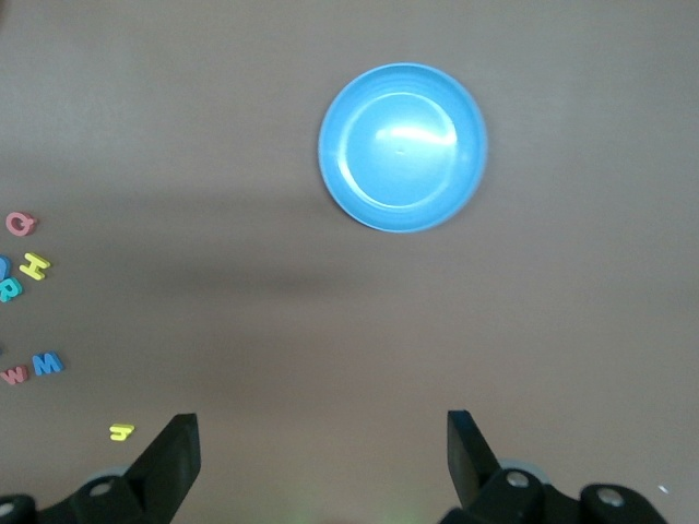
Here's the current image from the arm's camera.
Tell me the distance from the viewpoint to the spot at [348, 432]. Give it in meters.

Approximately 0.632 meters.

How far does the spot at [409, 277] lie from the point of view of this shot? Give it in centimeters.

Approximately 56.7 centimeters.

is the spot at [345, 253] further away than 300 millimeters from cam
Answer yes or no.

Yes.

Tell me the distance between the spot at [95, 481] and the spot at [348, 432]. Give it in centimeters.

Approximately 56.7 centimeters.

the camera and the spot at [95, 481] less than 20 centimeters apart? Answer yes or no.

Yes.

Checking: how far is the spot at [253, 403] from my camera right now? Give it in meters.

Approximately 0.630 meters.

